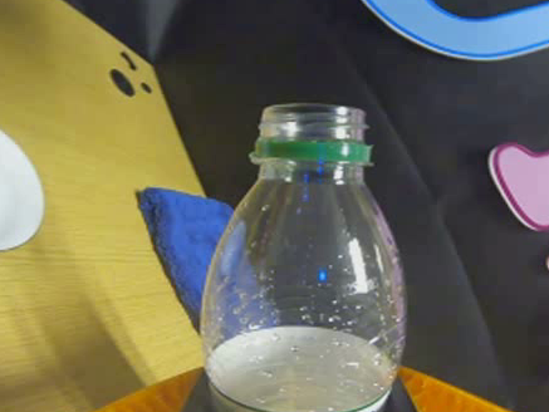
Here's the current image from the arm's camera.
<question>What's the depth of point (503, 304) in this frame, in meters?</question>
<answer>0.480m</answer>
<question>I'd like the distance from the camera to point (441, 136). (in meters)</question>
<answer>0.542m</answer>
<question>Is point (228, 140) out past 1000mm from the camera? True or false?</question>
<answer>False</answer>
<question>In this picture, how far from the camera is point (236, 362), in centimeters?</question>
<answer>10.7cm</answer>
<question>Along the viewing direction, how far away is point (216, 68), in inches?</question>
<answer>26.2in</answer>
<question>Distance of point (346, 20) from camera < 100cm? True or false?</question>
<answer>True</answer>
